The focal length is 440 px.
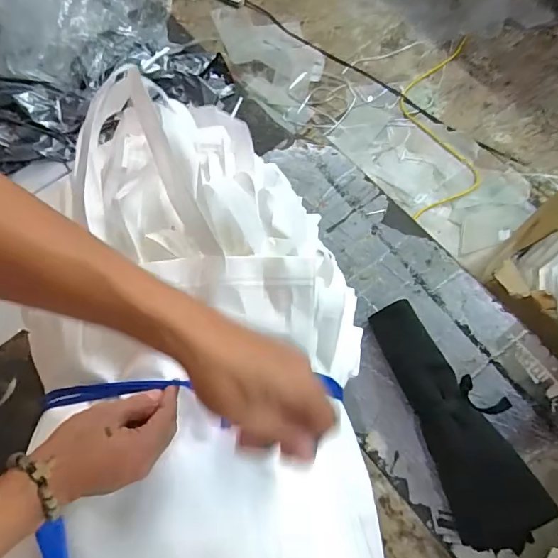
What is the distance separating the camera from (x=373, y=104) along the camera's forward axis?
1362 mm

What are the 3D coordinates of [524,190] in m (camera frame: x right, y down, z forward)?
(0.674, -0.243, 1.218)

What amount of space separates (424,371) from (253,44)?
1307 millimetres

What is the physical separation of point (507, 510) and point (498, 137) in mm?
1075

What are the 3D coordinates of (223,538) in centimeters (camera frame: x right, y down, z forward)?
(-5.1, 23.9, 40.8)

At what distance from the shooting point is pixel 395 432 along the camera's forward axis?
627mm

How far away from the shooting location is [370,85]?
1395 mm

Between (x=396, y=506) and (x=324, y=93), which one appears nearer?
(x=396, y=506)

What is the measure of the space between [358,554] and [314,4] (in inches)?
63.97

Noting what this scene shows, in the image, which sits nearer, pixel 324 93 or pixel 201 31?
pixel 324 93

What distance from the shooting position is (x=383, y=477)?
2.013 ft

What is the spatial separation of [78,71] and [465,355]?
129.0cm

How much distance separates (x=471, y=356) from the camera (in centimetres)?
65.1

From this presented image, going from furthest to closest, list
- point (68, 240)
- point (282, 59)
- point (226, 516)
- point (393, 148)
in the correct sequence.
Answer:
point (282, 59)
point (393, 148)
point (226, 516)
point (68, 240)

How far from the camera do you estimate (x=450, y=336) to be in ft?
2.18

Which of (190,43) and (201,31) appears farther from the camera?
(201,31)

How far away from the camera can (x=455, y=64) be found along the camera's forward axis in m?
1.39

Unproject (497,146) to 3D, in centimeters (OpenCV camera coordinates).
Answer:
(63.2, -38.4, 128.4)

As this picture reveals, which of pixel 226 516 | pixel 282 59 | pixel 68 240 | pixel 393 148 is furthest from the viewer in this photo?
pixel 282 59

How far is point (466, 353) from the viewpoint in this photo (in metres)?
0.65

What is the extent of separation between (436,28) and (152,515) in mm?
1582

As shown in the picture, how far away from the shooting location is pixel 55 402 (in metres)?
0.49

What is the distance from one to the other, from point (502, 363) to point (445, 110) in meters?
0.95
